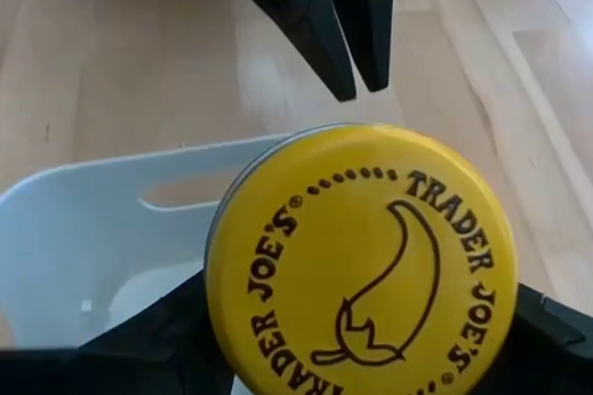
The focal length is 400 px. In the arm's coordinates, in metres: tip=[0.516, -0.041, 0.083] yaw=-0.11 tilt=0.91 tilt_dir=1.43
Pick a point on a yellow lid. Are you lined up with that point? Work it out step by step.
Yellow lid: at (362, 269)
Going straight down, the gripper lands at: (330, 266)
Gap right in the image ~ 0.000 m
Gap up in the image ~ -0.017 m
Image right, in the arm's axes = (cos(yaw), sin(yaw)) = (cos(-0.11), sin(-0.11)) = (0.994, -0.110)
Image up, in the arm's axes = (-sin(yaw), cos(yaw)) = (0.110, 0.994)
Move = gap right * image right + gap up * image up = 0.000 * (0.994, -0.110) + (-0.017) * (0.110, 0.994) = (-0.002, -0.017) m
New position = tip + move = (0.516, -0.041) + (-0.002, -0.017) = (0.514, -0.058) m
Distance to move = sqrt((-0.002)**2 + (-0.017)**2) = 0.017 m
Lined up (within 0.02 m)? 0.017 < 0.02, so yes
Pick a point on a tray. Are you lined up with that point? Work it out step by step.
Tray: at (35, 245)
Going straight down, the gripper lands at: (330, 266)
Gap right in the image ~ -0.089 m
Gap up in the image ~ 0.010 m
Image right, in the arm's axes = (cos(yaw), sin(yaw)) = (cos(-0.11), sin(-0.11)) = (0.994, -0.110)
Image up, in the arm's axes = (-sin(yaw), cos(yaw)) = (0.110, 0.994)
Move = gap right * image right + gap up * image up = -0.089 * (0.994, -0.110) + 0.010 * (0.110, 0.994) = (-0.087, 0.020) m
New position = tip + move = (0.516, -0.041) + (-0.087, 0.020) = (0.429, -0.021) m
Distance to move = sqrt((-0.087)**2 + 0.020**2) = 0.089 m
Lined up (within 0.02 m)? 0.089 >= 0.02, so no
